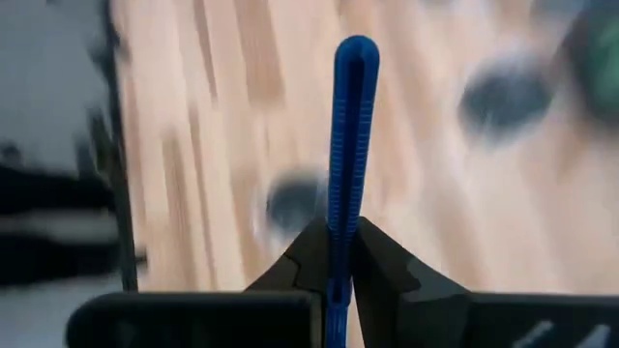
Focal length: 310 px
Question: Which sits in front relative to the camera, pixel x=463, y=16 or pixel x=600, y=50?
Answer: pixel x=600, y=50

Question: For this image, determine the depth of pixel x=139, y=215. [millimetres] Digits only.
Answer: 409

Question: What distance separates pixel x=396, y=99 from pixel x=600, y=50 (millimetres)? Digits only.
Answer: 208

Question: Find the depth of pixel x=396, y=99. [millimetres] Digits only.
Answer: 378

